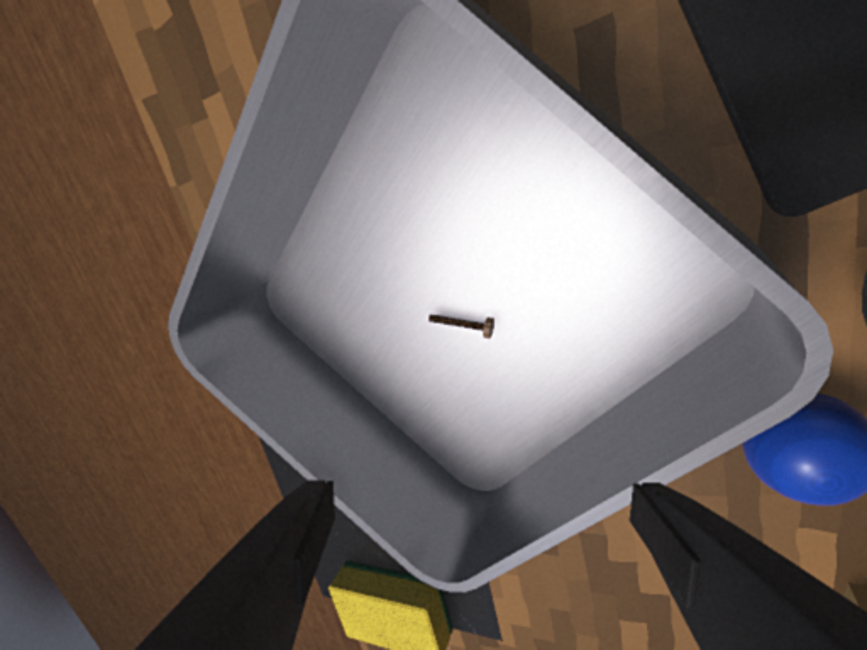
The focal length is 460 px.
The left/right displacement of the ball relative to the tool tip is 164 millimeters to the right.
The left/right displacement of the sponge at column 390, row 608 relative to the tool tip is 53 millimeters to the left.
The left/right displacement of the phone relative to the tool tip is 143 millimeters to the right.
